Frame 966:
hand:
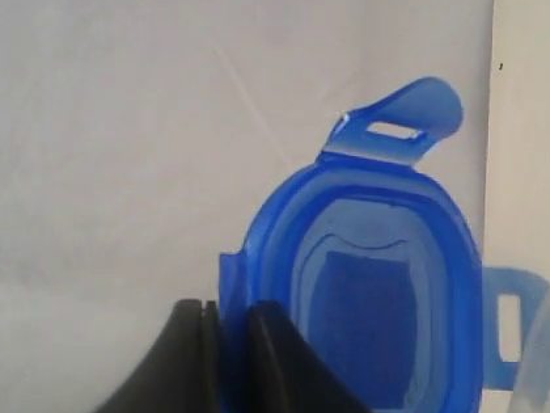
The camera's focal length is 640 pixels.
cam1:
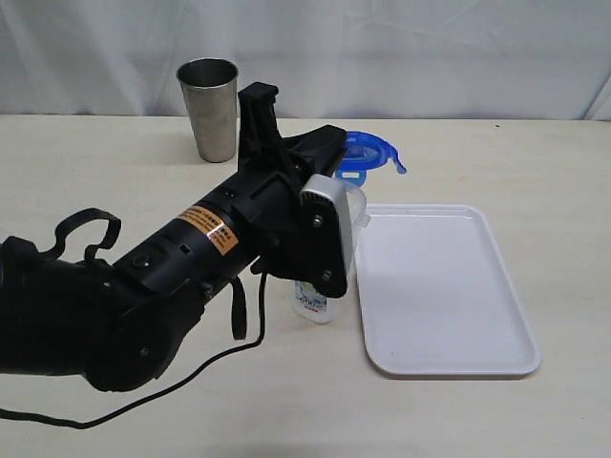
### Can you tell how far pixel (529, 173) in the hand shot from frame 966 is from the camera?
0.523m

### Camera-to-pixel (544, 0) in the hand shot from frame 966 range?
0.553m

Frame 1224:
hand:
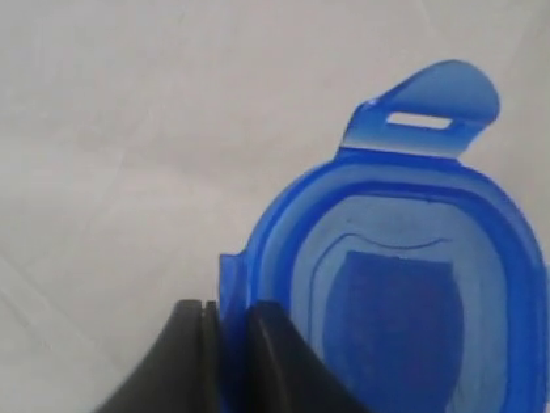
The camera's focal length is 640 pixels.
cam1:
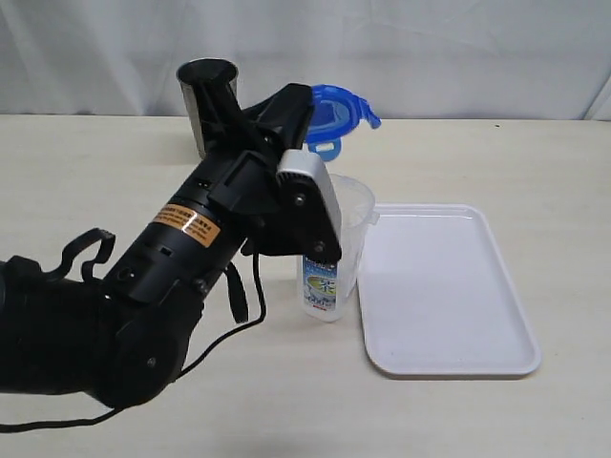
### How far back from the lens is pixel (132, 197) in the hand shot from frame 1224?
0.545m

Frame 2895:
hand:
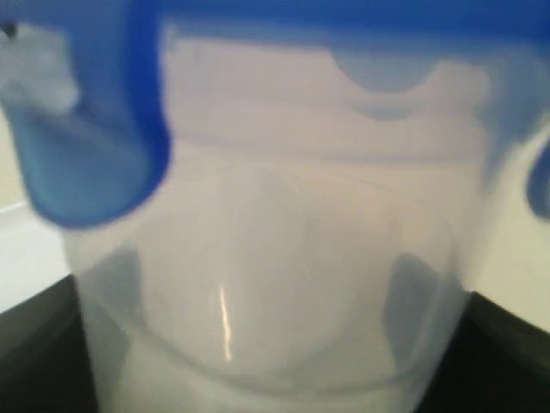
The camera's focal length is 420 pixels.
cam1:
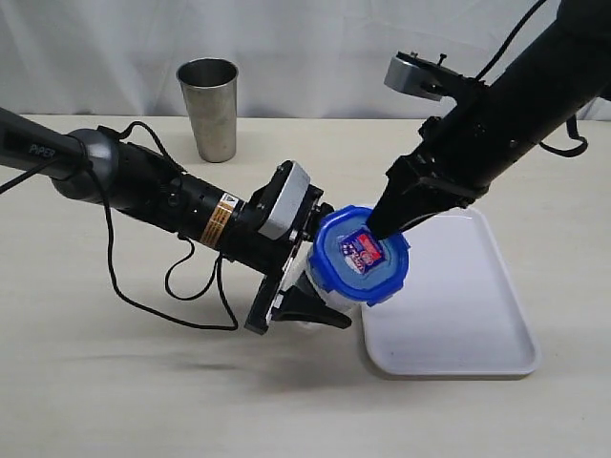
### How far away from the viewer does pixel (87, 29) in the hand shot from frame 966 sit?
0.595m

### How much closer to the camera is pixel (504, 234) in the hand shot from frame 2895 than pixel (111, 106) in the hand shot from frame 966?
0.347m

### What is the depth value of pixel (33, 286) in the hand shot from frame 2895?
0.260m

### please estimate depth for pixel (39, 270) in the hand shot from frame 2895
0.269m

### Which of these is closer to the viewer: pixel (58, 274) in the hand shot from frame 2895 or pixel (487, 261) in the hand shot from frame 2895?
pixel (487, 261) in the hand shot from frame 2895

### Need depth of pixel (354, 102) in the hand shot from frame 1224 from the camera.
0.555m

